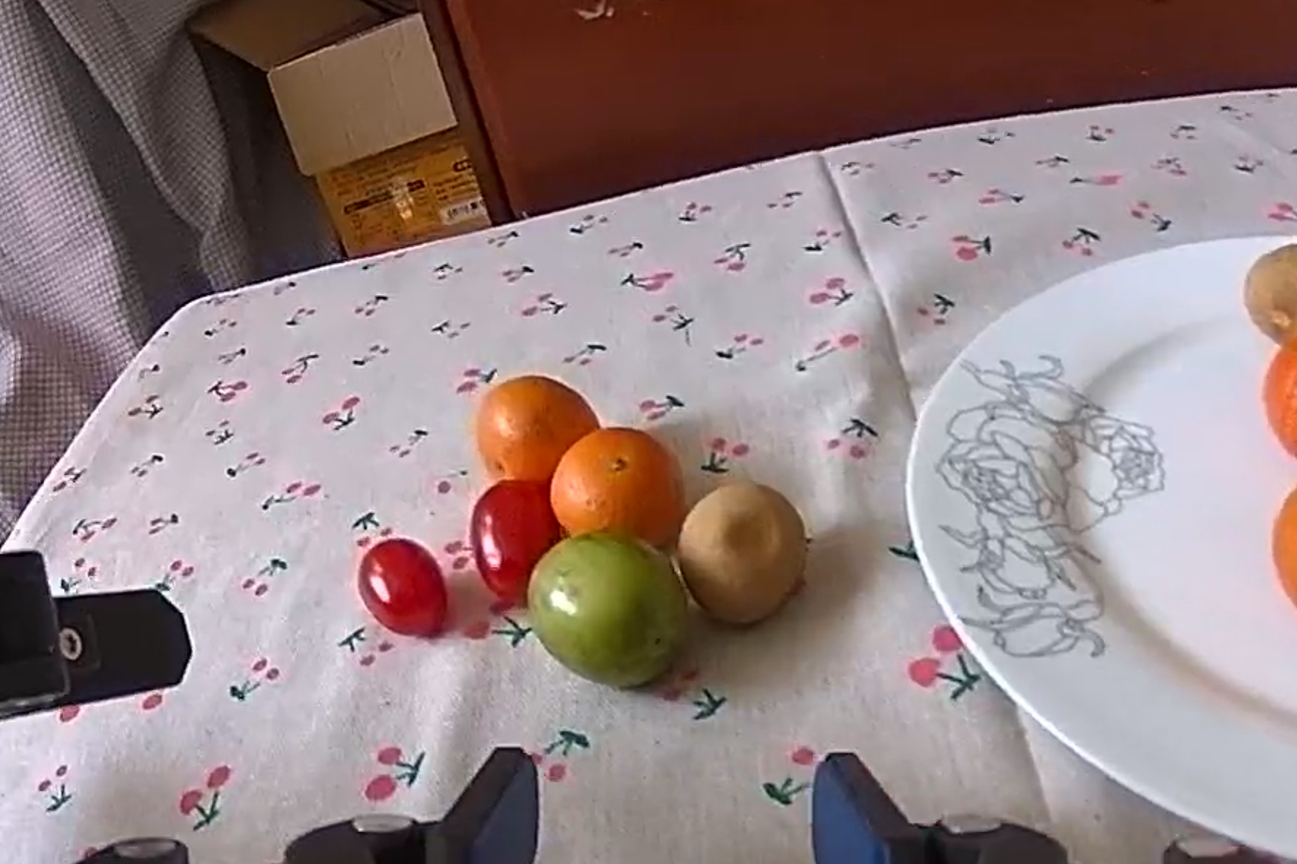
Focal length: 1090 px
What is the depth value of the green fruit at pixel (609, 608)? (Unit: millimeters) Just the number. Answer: 204
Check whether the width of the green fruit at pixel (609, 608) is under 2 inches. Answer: Yes
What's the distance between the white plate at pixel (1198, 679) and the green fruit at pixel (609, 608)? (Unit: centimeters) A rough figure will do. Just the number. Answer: 11
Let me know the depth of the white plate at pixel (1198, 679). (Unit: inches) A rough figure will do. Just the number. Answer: 7
